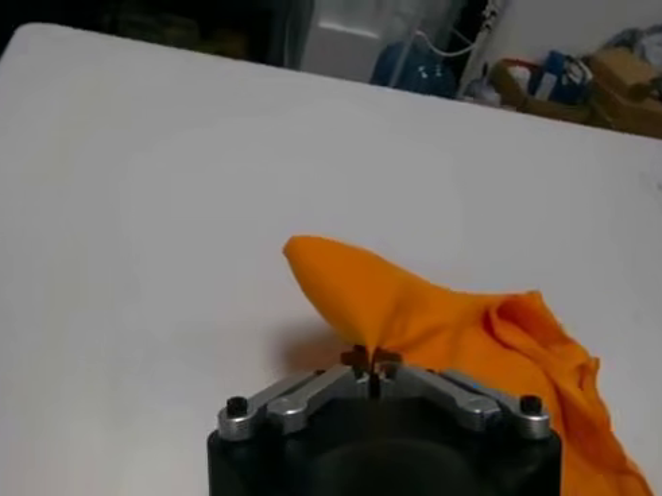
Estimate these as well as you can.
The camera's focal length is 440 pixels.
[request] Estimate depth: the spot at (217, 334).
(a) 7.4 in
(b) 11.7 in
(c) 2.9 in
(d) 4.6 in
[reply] b
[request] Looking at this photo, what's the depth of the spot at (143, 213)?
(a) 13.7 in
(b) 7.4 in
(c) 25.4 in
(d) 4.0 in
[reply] a
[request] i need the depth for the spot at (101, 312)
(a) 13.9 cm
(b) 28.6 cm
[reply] b
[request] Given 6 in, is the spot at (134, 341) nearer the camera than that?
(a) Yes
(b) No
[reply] b
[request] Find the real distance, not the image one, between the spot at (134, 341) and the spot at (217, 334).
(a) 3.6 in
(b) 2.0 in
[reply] b
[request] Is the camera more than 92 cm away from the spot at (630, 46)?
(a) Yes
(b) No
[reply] a
